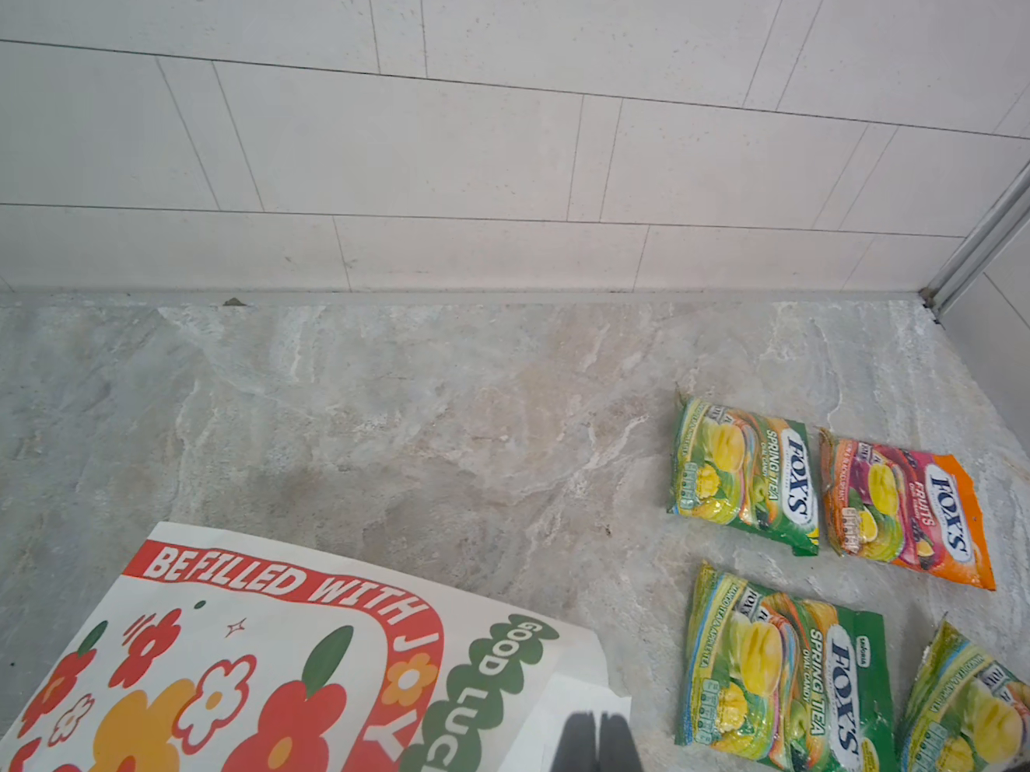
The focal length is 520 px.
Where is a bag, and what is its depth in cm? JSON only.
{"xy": [790, 679], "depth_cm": 38.6}
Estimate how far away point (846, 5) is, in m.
0.454
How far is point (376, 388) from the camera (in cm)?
49.7
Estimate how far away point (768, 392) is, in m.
0.583
